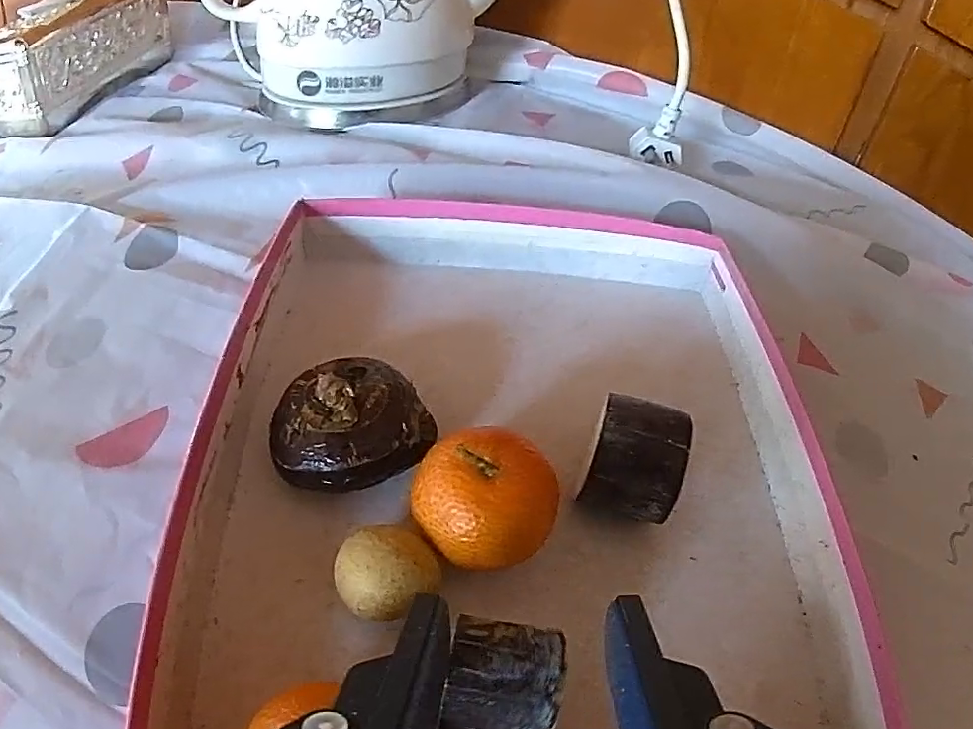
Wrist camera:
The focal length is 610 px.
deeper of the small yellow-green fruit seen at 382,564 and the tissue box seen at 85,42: the tissue box
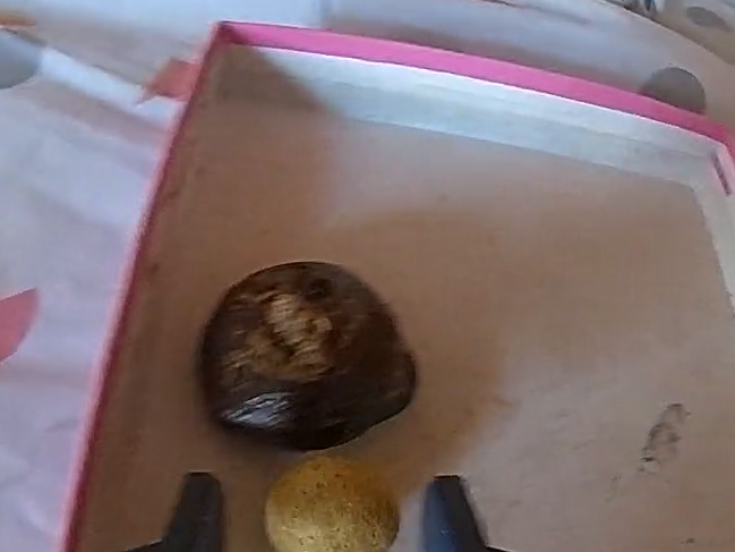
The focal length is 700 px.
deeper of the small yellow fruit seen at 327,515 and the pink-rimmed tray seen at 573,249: the pink-rimmed tray
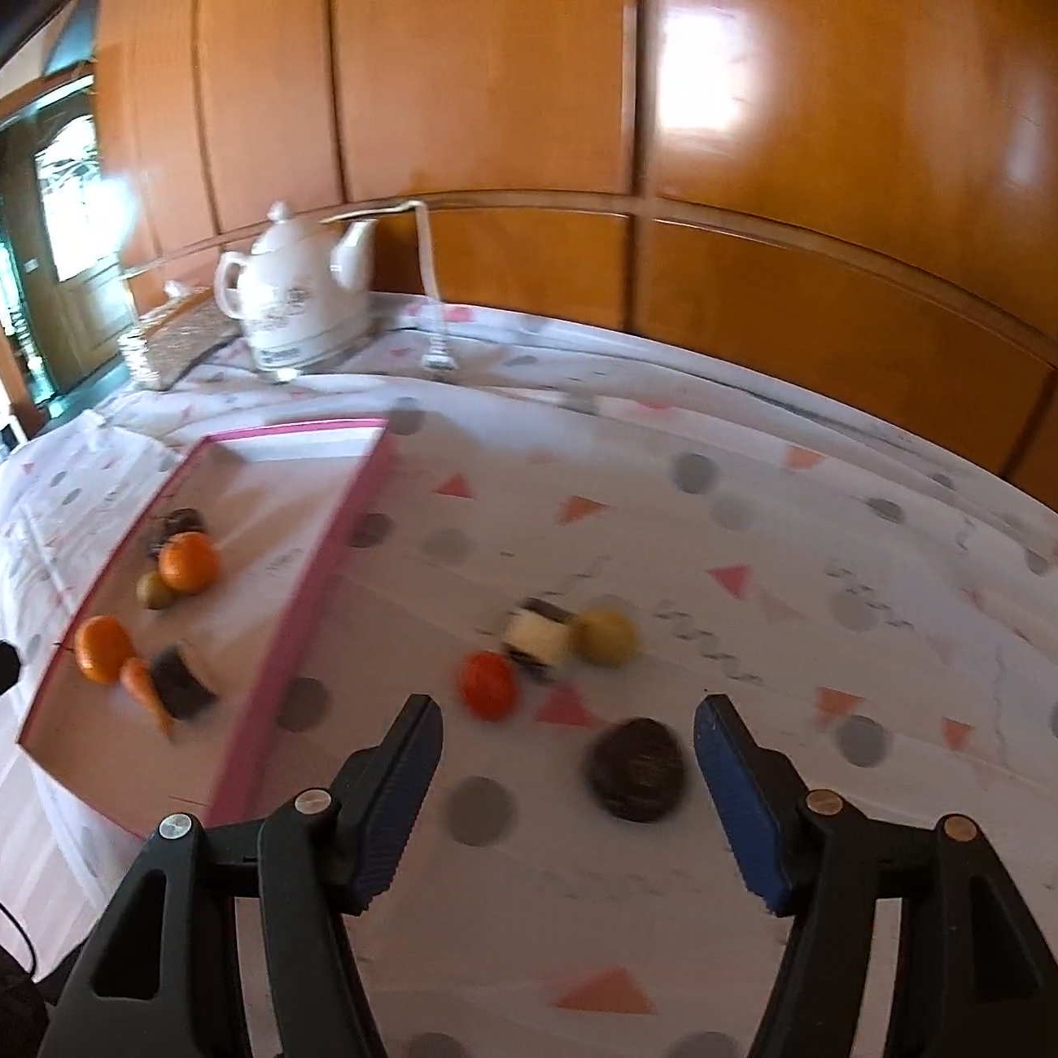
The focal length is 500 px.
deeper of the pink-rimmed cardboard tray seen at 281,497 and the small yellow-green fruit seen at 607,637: the pink-rimmed cardboard tray
